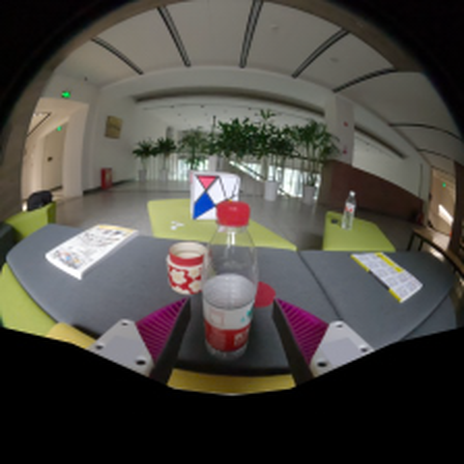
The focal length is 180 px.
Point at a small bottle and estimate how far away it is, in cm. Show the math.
Pixel: (228, 274)
Opposite edges: (201, 280), (257, 280)
Size in pixels = 257 - 201 = 56 px
Actual size: about 6.0 cm
Depth = focal length * actual size / size in pixels = 180 * 6.0 / 56 = 19.3 cm
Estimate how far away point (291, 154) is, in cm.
368.2
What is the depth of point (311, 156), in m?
3.722
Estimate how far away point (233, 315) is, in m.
0.186
